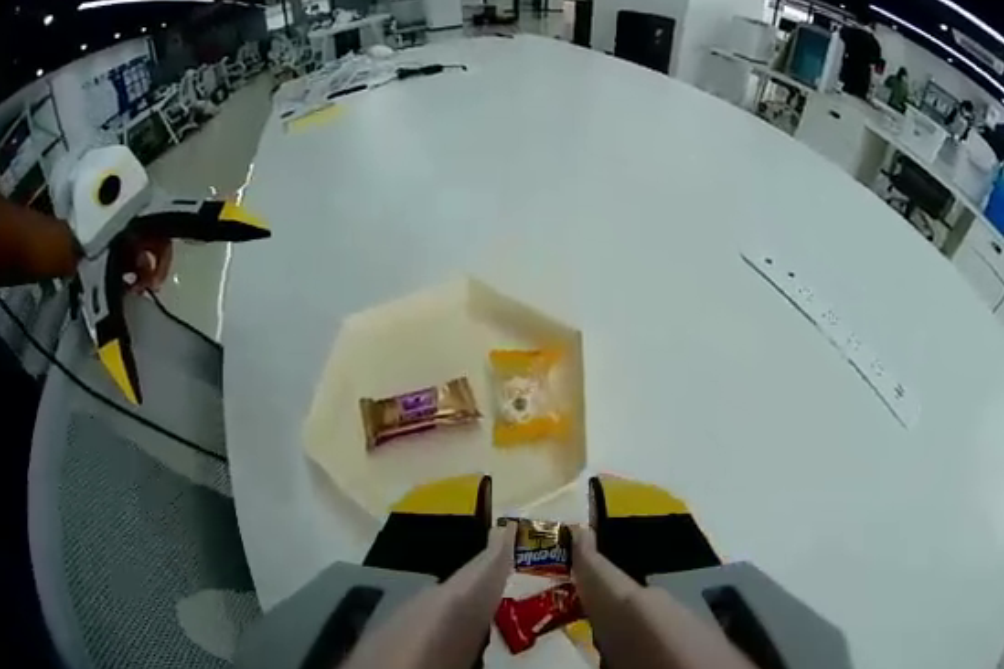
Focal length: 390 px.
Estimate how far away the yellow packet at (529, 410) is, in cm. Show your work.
Real size ≈ 6.5 cm
Edge pixels: (527, 352), (531, 442)
Size in the image = √((531 - 527)² + (442 - 352)²) = 90 px
Distance = focal length × real size / size in the image = 390 × 6.5 / 90 = 28.2 cm
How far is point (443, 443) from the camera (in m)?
0.26
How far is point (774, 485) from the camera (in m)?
0.24
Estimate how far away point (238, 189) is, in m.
2.10
